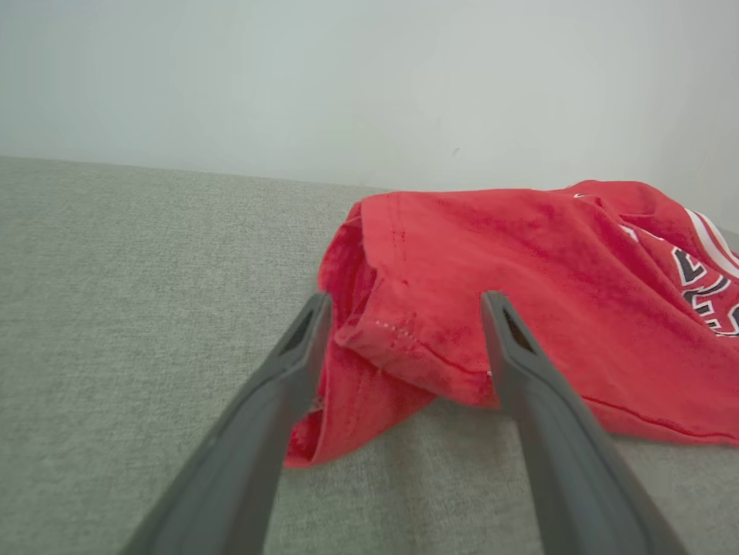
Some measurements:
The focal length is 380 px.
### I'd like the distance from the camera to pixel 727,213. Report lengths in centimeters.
It's roughly 61.9 cm from the lens.

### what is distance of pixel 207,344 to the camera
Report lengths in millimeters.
The depth is 149 mm.

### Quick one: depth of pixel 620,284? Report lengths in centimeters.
Around 18.7 cm.

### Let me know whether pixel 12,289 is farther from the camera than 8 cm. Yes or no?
Yes.

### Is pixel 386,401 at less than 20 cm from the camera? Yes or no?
Yes.

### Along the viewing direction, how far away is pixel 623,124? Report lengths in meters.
It's 0.493 m away.

